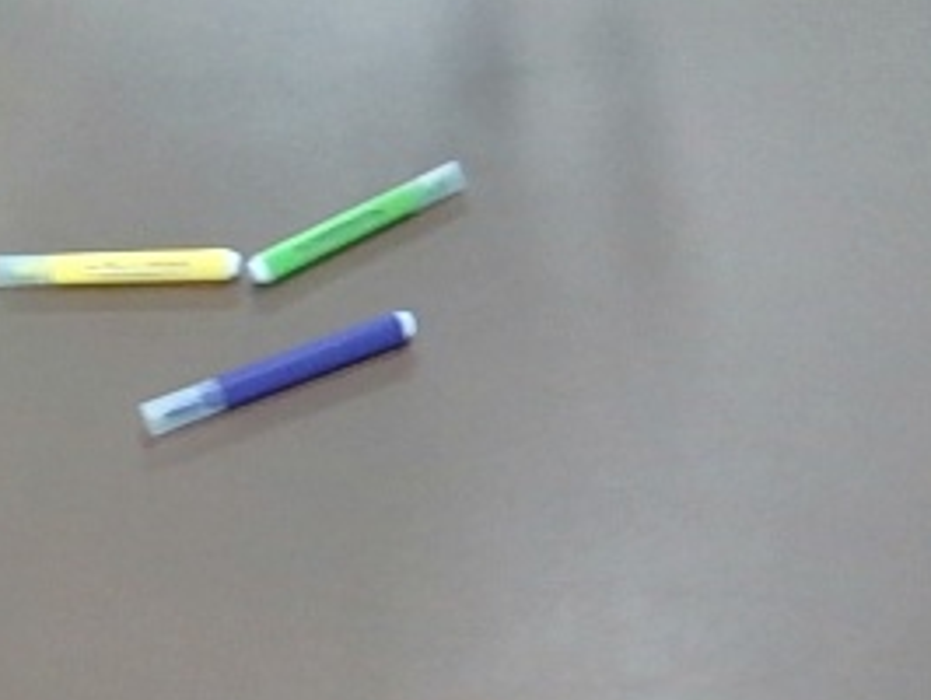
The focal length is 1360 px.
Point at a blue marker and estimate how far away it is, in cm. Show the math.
Pixel: (390, 330)
Endpoints: (146, 420), (416, 322)
Apparent size = √((416 − 146)² + (420 − 322)²) = 287 px
Physical size ≈ 13.4 cm
Depth = focal length × physical size ÷ apparent size = 1360 × 13.4 ÷ 287 = 63.5 cm
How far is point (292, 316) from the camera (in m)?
0.670
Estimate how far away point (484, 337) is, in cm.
64.2
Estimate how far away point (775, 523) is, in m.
0.535
